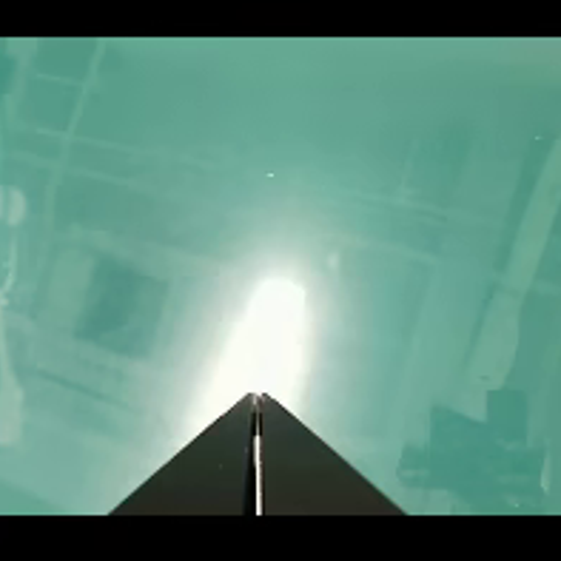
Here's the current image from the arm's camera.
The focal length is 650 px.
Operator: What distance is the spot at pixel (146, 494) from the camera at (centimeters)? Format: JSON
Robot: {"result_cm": 10.9}
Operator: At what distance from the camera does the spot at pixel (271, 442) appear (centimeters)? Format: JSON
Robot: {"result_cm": 13.5}
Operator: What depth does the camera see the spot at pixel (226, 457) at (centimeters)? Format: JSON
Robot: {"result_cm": 12.6}
